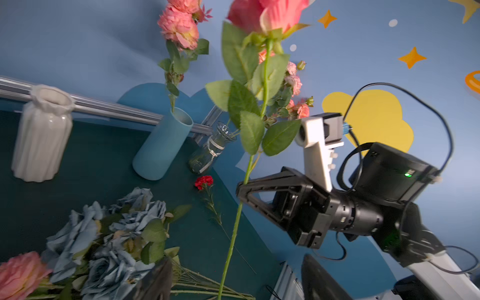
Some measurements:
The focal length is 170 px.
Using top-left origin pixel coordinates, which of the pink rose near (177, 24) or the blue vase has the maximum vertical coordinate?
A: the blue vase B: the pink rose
A
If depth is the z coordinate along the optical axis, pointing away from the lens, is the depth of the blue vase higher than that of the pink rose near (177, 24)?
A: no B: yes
B
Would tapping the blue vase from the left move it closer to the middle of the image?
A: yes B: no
A
